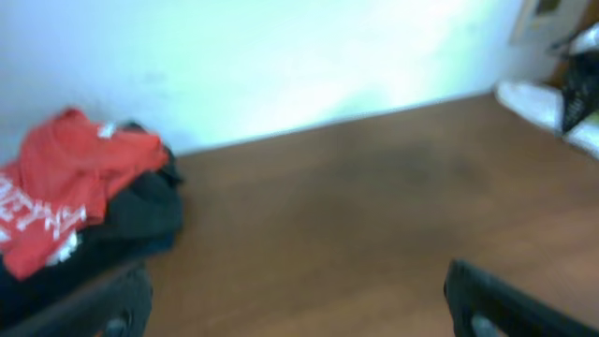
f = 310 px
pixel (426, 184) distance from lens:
55 centimetres
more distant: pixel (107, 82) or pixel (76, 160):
pixel (107, 82)
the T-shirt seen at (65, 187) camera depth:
39 centimetres
